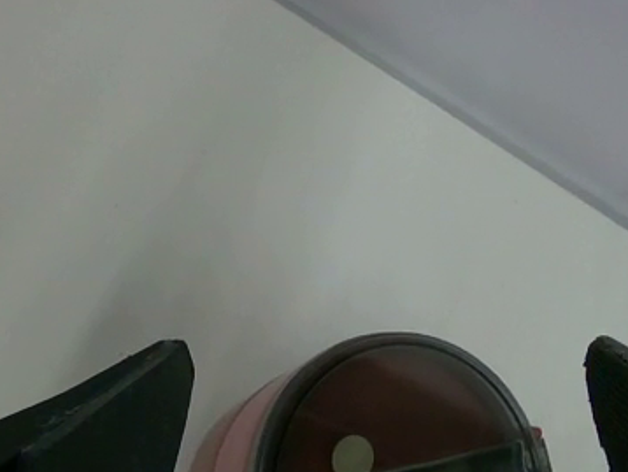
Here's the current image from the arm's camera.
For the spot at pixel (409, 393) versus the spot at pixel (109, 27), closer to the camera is the spot at pixel (409, 393).
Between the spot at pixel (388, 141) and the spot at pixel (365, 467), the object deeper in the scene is the spot at pixel (388, 141).
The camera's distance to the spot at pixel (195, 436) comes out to 17.5 inches.
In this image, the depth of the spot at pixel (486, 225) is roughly 23.2 inches.
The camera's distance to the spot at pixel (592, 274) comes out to 24.0 inches.
